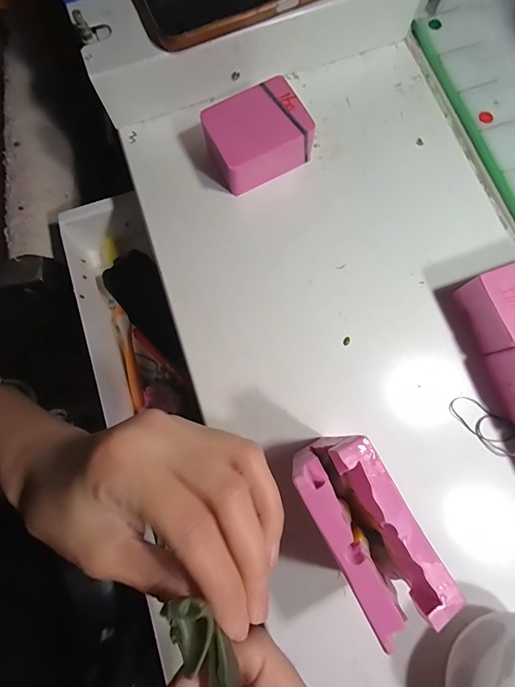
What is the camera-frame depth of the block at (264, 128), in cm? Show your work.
Edge pixels: (212, 159), (309, 113)
True size across the line of sight ≈ 8.0 cm
Size in pixels = √((309 - 212)² + (159 - 113)²) = 107 px
Focal length ≈ 340 px
Depth = focal length × true size / size in pixels = 340 × 8.0 / 107 = 25.4 cm
